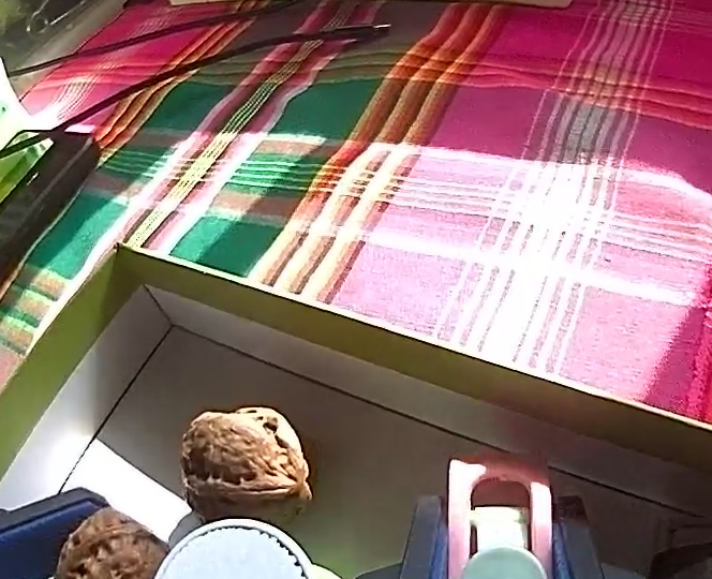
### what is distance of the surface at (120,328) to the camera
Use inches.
6.9 in

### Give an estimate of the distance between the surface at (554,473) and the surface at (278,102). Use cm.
18.8 cm

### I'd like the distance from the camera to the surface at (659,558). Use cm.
9.9 cm

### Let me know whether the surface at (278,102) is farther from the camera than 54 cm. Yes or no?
no

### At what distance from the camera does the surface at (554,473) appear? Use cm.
13.0 cm

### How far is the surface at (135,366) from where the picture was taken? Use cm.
18.2 cm

